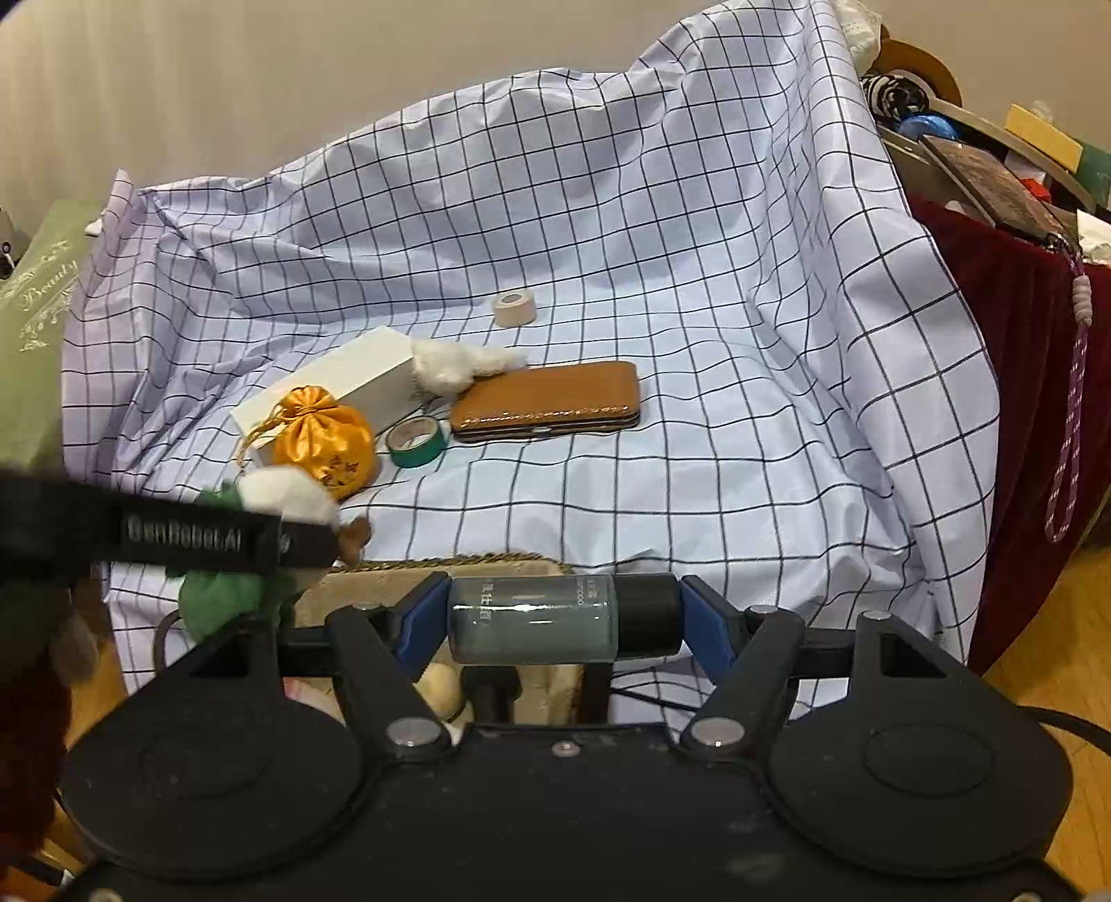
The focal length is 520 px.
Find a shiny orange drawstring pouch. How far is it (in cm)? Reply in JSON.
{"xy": [326, 436], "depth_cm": 34.6}
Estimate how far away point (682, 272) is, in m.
0.541
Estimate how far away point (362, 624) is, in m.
0.084
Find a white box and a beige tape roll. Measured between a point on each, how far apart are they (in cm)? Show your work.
White box: pixel (368, 374), depth ≈ 41.5 cm
Beige tape roll: pixel (514, 308), depth ≈ 54.2 cm
Offset in the image plane ≈ 14.4 cm
Depth offset = 54.2 − 41.5 = 12.7 cm
Distance = √(offset in the image plane² + depth offset²) = √(14.4² + 12.7²) = 19.2 cm
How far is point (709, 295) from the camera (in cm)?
52.4
